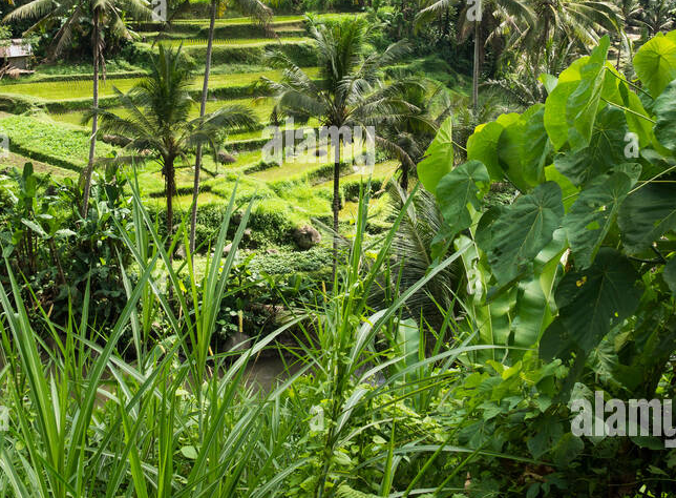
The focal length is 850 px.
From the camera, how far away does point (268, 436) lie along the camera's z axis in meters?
1.32

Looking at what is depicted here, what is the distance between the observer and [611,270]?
3.24 ft

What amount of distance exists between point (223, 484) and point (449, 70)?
35.5 m

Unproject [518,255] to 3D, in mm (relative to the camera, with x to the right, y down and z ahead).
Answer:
(213, 7, 1010)

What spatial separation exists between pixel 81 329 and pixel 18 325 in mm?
94

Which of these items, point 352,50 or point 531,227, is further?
point 352,50

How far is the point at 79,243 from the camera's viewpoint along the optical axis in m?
18.3

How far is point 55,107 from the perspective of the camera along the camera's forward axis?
28.1 meters

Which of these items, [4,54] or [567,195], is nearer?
[567,195]

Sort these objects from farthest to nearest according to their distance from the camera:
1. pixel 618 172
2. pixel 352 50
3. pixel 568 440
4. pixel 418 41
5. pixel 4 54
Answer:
pixel 418 41 → pixel 4 54 → pixel 352 50 → pixel 568 440 → pixel 618 172

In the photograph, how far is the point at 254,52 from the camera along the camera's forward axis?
31.8 m

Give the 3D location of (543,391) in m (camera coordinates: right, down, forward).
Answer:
(0.26, 0.18, 1.12)

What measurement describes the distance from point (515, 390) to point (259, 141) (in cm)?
2660

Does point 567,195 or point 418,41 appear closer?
point 567,195

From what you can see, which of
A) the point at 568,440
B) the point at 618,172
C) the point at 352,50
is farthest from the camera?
the point at 352,50

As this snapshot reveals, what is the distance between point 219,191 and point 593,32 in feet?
40.9

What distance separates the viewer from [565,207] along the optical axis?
105 cm

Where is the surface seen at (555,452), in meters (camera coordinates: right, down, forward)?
(0.28, 0.26, 1.13)

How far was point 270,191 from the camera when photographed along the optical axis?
2353 centimetres

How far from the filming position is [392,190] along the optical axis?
1568cm

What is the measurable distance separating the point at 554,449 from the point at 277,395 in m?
0.45

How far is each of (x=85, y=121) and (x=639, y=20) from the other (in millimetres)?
22490

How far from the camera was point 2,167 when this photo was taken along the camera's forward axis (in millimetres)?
23048
